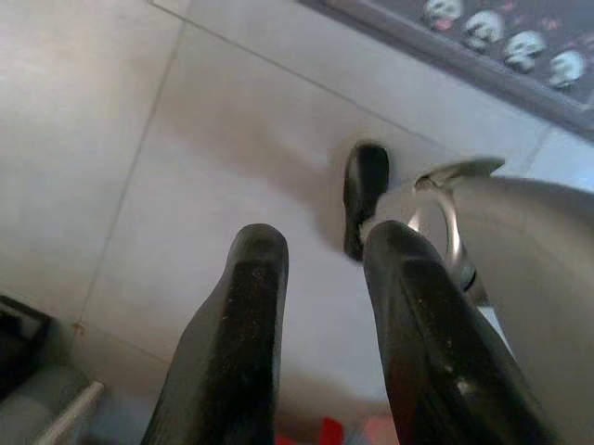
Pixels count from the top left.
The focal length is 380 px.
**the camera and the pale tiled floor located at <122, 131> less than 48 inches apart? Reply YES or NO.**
YES.

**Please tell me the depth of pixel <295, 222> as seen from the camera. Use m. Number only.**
0.627

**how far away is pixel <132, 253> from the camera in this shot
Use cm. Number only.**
64.6

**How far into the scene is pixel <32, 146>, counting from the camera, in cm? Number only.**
60.5

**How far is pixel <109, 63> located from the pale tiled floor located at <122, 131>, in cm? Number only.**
10.2

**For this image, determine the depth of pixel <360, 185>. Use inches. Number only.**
22.3

